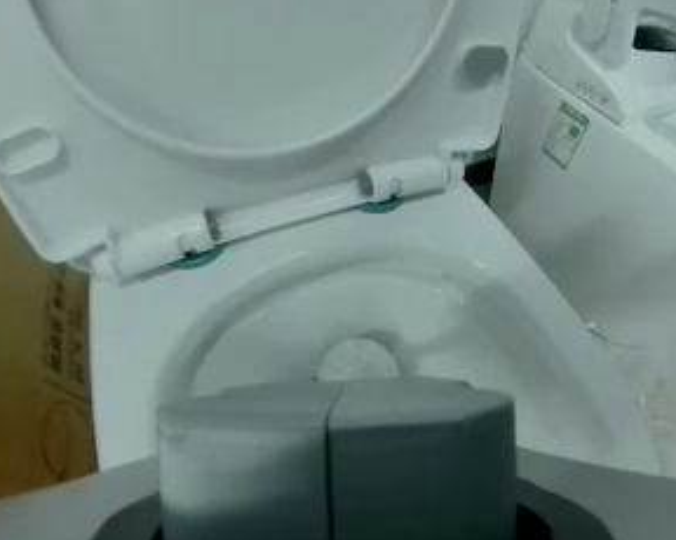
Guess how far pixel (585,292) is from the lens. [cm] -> About 62.3 centimetres.
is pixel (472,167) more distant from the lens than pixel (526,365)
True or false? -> True.
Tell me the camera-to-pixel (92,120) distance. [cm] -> About 16.2 centimetres.
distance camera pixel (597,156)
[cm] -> About 46.5 centimetres.
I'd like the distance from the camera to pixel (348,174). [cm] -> About 27.8 centimetres.
